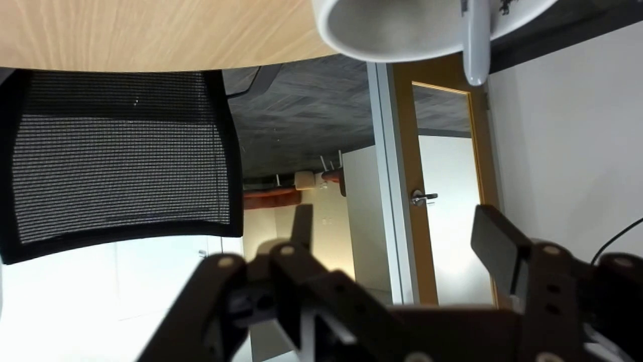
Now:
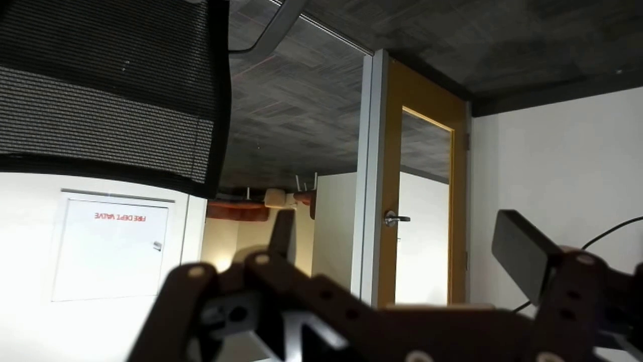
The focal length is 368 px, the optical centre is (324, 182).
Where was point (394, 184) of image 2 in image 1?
[416, 162]
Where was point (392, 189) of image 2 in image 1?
[414, 168]
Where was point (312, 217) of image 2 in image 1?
[343, 194]
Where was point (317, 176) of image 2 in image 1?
[341, 153]
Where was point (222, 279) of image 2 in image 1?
on the gripper
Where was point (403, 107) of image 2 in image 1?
[413, 83]
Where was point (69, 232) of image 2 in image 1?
[121, 255]
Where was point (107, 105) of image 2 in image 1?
[129, 174]
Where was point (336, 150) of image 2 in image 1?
[355, 127]
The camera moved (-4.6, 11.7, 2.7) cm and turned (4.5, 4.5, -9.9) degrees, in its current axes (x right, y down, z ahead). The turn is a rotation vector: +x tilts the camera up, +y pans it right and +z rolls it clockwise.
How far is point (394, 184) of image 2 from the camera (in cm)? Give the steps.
In image 1: (416, 162)
Lens distortion: small
With the camera's turn undone = (416, 162) rotated by (-4.5, -4.5, 9.9) degrees = (386, 204)
Parallax in y = 204 − 184 = 20 px
Pixels from centre = 204 − 182 = 22 px
Depth = (focal length × move down − pixels from centre × move ahead) / parallax = (368 × 11.7 − 22 × 2.7) / 20 = (4305.6 − 59.4) / 20 = 4246.2 / 20 = 212.3 cm
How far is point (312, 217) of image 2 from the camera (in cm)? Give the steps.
In image 1: (343, 194)
Lens distortion: small
With the camera's turn undone = (343, 194) rotated by (-4.5, -4.5, 9.9) degrees = (309, 224)
Parallax in y = 224 − 217 = 7 px, too small to triangulate
Depth ≈ 586.3 cm
